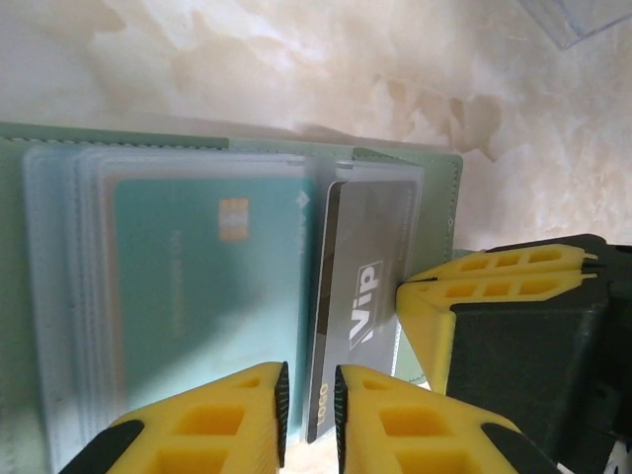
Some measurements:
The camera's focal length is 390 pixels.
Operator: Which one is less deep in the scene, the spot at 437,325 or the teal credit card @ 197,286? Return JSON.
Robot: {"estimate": "teal credit card @ 197,286"}
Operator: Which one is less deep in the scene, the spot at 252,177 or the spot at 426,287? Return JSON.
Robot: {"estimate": "spot at 252,177"}
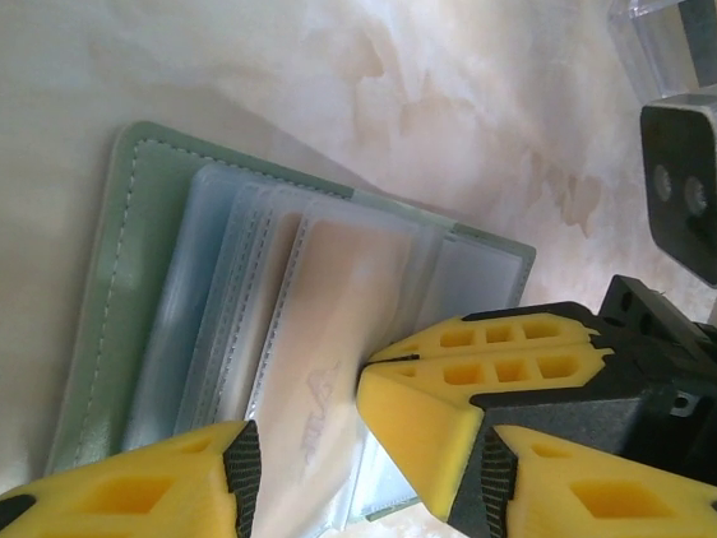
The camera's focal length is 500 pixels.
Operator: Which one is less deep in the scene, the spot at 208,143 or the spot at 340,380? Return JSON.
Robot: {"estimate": "spot at 208,143"}
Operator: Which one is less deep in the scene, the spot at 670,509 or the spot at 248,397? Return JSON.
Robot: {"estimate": "spot at 670,509"}
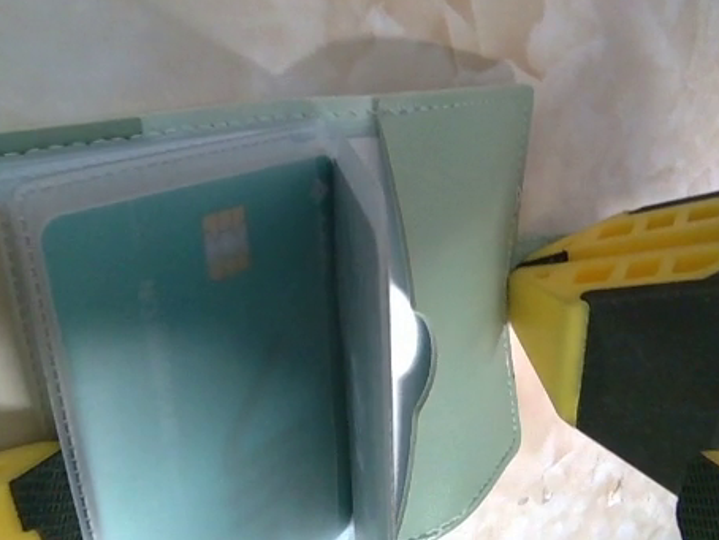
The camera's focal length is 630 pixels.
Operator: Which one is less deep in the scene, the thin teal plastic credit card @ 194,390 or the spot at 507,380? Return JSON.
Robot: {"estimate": "thin teal plastic credit card @ 194,390"}
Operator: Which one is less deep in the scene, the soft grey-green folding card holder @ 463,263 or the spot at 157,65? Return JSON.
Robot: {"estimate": "spot at 157,65"}
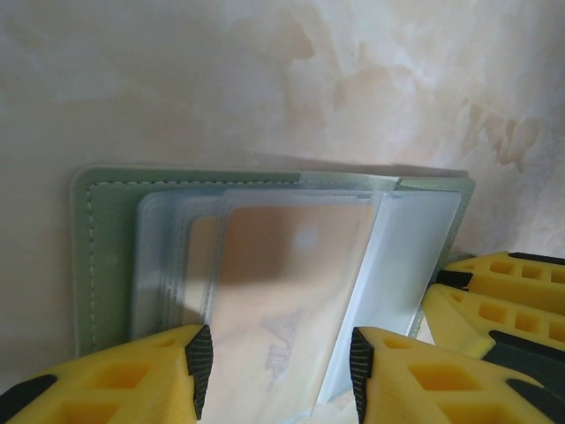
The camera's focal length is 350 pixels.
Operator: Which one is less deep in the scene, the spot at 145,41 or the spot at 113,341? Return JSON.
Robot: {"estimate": "spot at 145,41"}
